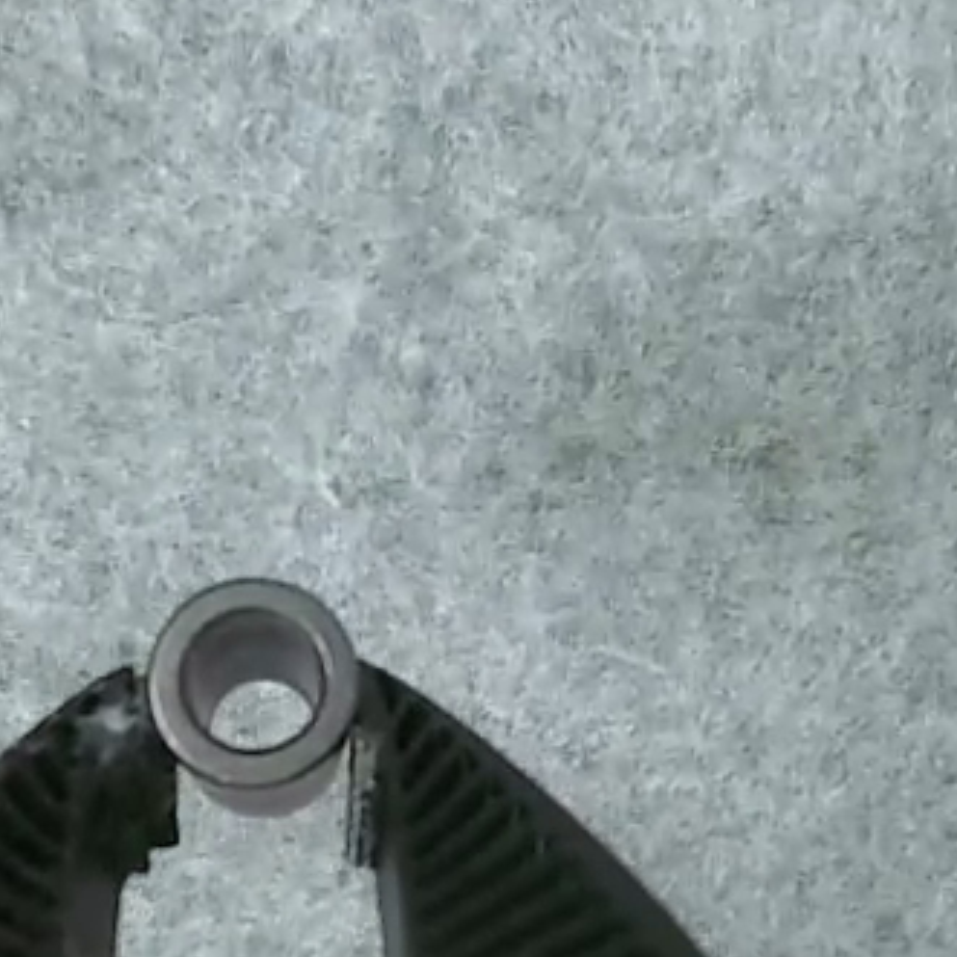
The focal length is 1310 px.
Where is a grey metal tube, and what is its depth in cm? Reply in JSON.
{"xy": [255, 634], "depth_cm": 12.4}
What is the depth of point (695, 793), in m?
0.218
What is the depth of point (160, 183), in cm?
19.0
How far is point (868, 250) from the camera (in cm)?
20.5
